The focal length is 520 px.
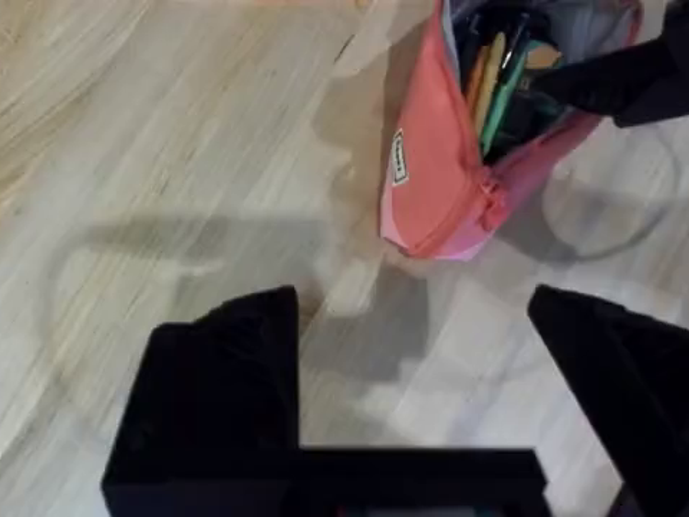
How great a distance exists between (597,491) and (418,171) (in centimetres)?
30.1

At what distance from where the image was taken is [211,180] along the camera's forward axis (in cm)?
38.4

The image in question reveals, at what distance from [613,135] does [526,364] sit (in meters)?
0.204

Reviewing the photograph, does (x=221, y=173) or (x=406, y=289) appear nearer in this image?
(x=221, y=173)

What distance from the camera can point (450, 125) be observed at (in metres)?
0.334

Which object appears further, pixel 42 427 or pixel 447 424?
pixel 447 424

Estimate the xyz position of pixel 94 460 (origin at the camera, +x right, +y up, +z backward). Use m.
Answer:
(-0.178, -0.144, -0.356)

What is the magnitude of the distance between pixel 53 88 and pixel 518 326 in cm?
39.7

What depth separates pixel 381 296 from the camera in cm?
40.8

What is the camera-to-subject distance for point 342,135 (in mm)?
407

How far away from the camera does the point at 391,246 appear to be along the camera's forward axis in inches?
16.20

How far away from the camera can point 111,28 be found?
0.373 metres

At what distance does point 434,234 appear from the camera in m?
0.355

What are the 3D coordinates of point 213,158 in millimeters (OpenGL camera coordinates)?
(-98, 75, -384)

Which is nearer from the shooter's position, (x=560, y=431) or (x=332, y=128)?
(x=332, y=128)

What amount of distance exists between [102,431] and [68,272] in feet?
0.383

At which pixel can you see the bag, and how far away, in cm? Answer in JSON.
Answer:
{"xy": [437, 171], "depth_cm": 34.5}

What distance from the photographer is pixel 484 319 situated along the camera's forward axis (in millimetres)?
426
